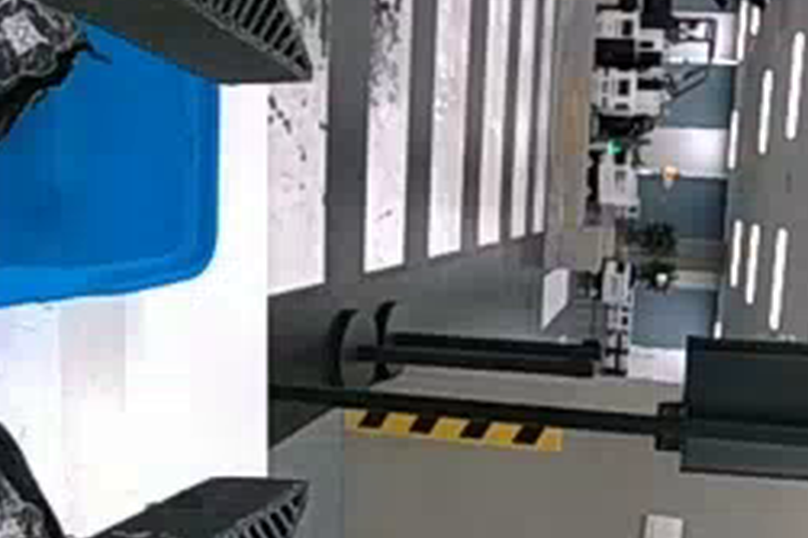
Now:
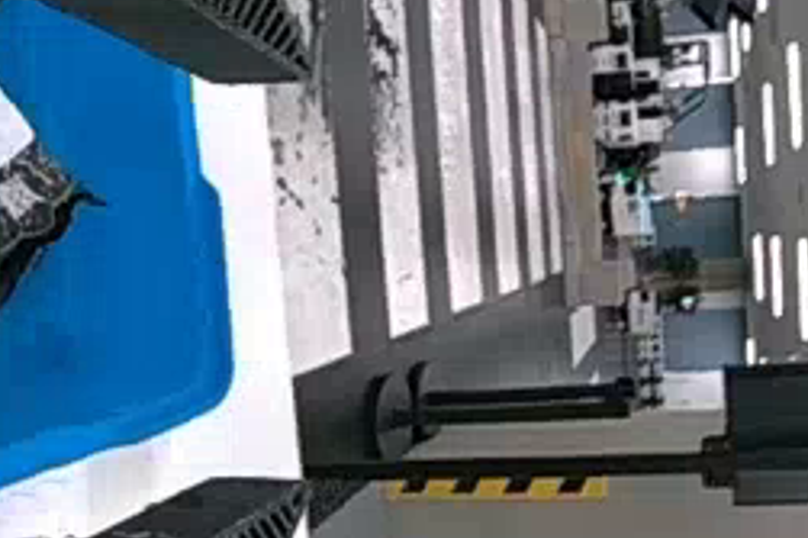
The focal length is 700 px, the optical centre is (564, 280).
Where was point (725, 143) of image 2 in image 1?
[720, 125]
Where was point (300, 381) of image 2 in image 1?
[274, 301]
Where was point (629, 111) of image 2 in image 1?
[628, 80]
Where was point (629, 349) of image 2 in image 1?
[599, 317]
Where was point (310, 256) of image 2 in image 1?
[294, 180]
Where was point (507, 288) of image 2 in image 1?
[485, 240]
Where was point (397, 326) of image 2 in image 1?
[372, 262]
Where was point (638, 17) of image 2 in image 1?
out of view
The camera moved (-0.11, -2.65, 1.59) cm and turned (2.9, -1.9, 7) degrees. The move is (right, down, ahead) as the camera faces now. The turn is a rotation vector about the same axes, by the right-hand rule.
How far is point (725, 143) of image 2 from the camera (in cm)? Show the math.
Same point in image 1: (720, 125)
Lens distortion: small
Corrected for the turn = (720, 125) rotated by (-2.9, 1.9, -7) degrees = (725, 142)
Disparity in y = 142 − 143 = -1 px, too small to triangulate
Depth by eye ≈ 1166.3 cm
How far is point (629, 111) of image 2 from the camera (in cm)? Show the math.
Same point in image 1: (628, 80)
Lens distortion: small
Corrected for the turn = (628, 80) rotated by (-2.9, 1.9, -7) degrees = (628, 110)
Disparity in x = 628 − 629 = -1 px, too small to triangulate
Depth by eye ≈ 957.0 cm
